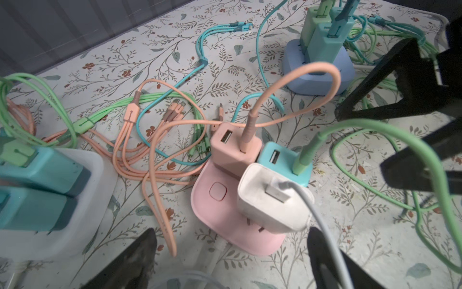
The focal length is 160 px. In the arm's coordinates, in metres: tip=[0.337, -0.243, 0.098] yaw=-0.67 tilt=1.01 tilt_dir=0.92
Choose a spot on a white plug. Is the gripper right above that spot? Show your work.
White plug: at (270, 202)
Spot straight below the gripper: (231, 241)
Error right in the image ~ 0.026 m
Error up in the image ~ 0.018 m
Image right, in the arm's axes = (cos(yaw), sin(yaw)) = (cos(-0.67), sin(-0.67)) = (0.784, -0.621)
Image up, in the arm's axes = (-sin(yaw), cos(yaw)) = (0.621, 0.784)
Move = error right * image right + error up * image up = 0.026 * (0.784, -0.621) + 0.018 * (0.621, 0.784) = (0.032, -0.002) m
Goal = tip + move = (0.337, -0.243) + (0.032, -0.002) = (0.369, -0.245) m
Length of the move = sqrt(0.032**2 + (-0.002)**2) = 0.032 m
Lined up (within 0.02 m)? 0.032 >= 0.02, so no
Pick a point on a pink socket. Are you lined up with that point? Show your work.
Pink socket: at (219, 220)
Spot straight below the gripper: (231, 241)
Error right in the image ~ -0.011 m
Error up in the image ~ 0.016 m
Image right, in the arm's axes = (cos(yaw), sin(yaw)) = (cos(-0.67), sin(-0.67)) = (0.784, -0.621)
Image up, in the arm's axes = (-sin(yaw), cos(yaw)) = (0.621, 0.784)
Move = error right * image right + error up * image up = -0.011 * (0.784, -0.621) + 0.016 * (0.621, 0.784) = (0.001, 0.019) m
Goal = tip + move = (0.337, -0.243) + (0.001, 0.019) = (0.338, -0.224) m
Length of the move = sqrt(0.001**2 + 0.019**2) = 0.019 m
Lined up (within 0.02 m)? 0.019 < 0.02, so yes
